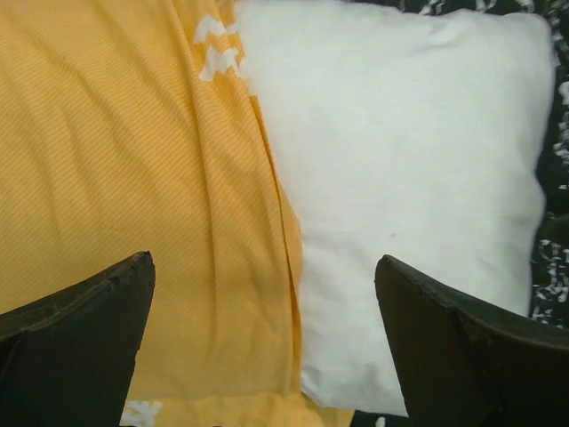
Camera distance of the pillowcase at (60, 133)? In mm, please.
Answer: Roughly 202 millimeters
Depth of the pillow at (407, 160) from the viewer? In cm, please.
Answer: Roughly 23.3 centimeters
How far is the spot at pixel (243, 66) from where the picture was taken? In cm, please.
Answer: Roughly 21.8 centimeters
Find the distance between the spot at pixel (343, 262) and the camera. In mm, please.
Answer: Roughly 221 millimeters
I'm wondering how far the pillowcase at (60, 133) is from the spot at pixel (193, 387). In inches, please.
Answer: Roughly 7.1 inches
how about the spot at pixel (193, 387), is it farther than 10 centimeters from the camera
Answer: Yes
